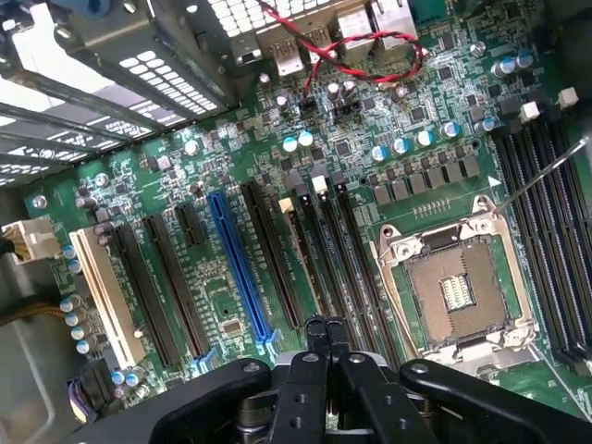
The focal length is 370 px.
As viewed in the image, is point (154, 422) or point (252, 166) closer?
point (154, 422)

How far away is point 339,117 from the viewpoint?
0.650 feet

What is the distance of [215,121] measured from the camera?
8.26 inches

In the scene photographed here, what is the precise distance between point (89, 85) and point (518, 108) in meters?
0.205

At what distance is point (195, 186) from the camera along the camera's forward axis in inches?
8.28

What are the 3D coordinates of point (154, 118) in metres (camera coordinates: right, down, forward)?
(-0.073, -0.055, 0.187)

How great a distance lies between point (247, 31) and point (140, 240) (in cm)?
13.2

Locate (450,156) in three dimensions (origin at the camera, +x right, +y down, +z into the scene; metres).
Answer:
(0.088, -0.039, 0.205)

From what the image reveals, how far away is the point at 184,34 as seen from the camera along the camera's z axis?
0.131m

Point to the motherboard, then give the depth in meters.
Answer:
(184,175), 0.214 meters

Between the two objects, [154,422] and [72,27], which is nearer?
[154,422]

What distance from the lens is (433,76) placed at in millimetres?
202

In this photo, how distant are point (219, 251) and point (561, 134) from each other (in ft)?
0.668

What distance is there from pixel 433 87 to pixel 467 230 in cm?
8.3

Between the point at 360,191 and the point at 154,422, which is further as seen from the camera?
the point at 360,191

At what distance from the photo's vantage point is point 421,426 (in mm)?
74

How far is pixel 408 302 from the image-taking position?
214 millimetres

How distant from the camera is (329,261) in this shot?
21.1 cm
